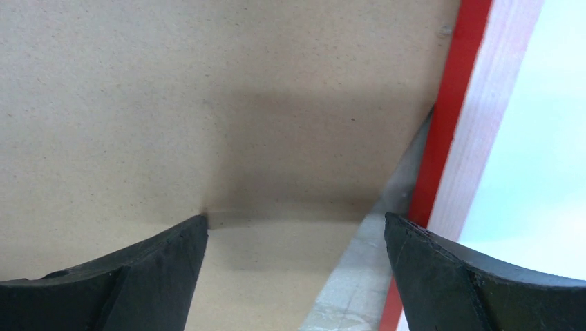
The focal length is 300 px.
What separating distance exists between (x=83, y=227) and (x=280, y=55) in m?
0.135

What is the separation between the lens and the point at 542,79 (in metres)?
0.121

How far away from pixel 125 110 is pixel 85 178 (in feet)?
0.143

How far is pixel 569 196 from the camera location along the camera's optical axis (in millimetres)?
148

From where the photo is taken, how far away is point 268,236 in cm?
15.9

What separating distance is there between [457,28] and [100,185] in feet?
0.559

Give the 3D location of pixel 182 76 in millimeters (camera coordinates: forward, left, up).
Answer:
(121, 47, 38)

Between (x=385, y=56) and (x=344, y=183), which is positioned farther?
(x=344, y=183)

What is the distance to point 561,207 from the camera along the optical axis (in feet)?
0.498

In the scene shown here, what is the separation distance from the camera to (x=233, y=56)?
11.8 centimetres

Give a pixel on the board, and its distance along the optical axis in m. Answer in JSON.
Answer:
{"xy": [207, 103], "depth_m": 0.126}

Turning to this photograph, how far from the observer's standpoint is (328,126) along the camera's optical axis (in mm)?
132

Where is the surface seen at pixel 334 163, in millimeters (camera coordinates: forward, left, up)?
(140, -17, 3)

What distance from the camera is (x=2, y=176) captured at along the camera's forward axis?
0.141 m

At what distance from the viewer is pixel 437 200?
127 mm

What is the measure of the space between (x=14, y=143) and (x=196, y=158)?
81 millimetres

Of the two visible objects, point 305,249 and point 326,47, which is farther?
point 305,249

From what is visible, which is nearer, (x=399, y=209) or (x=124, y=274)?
(x=124, y=274)
